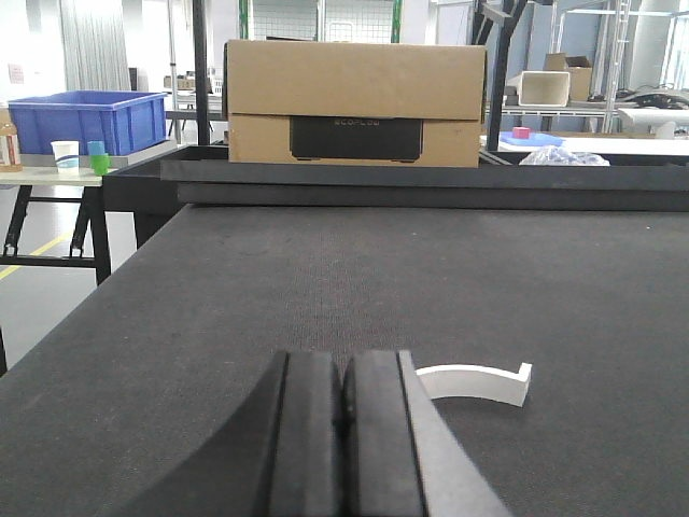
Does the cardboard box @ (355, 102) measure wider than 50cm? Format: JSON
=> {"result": false}
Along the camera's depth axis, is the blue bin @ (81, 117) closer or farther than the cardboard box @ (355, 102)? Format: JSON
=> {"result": "farther"}
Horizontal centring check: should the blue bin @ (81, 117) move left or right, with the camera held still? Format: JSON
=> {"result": "right"}
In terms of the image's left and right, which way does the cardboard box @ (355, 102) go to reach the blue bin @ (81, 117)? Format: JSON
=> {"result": "left"}
